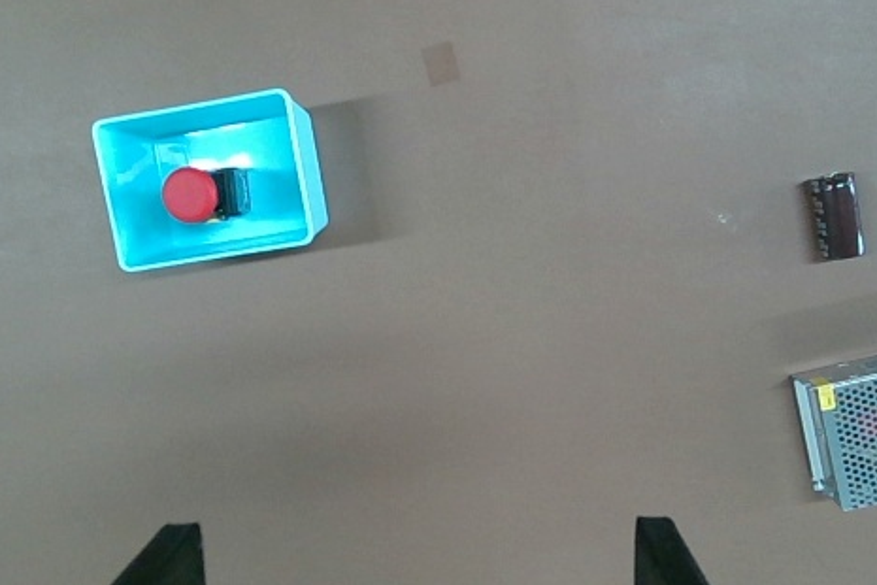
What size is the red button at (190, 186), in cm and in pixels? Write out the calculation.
Real size ~ 3.8 cm
Opposite edges: (190, 167), (190, 221)
Size in the image = 221 - 167 = 54 px
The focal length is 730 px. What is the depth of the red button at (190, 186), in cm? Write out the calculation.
Depth = focal length * real size / size in the image = 730 * 3.8 / 54 = 51.4 cm
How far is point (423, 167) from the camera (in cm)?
56.7
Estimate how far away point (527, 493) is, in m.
0.59
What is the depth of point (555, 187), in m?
0.56
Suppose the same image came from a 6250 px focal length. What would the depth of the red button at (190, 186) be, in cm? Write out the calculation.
Depth = focal length * real size / size in the image = 6250 * 3.8 / 54 = 439.8 cm
